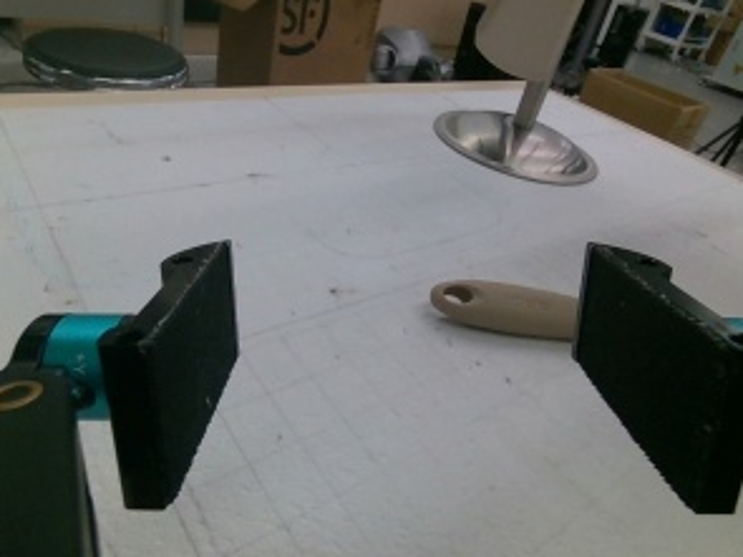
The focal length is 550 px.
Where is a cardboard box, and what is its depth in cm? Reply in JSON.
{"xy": [668, 114], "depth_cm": 194.5}
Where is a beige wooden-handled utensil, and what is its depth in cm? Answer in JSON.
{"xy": [489, 306], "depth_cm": 25.9}
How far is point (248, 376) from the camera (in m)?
0.21
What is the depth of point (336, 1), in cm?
181.9
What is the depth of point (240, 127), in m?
0.41
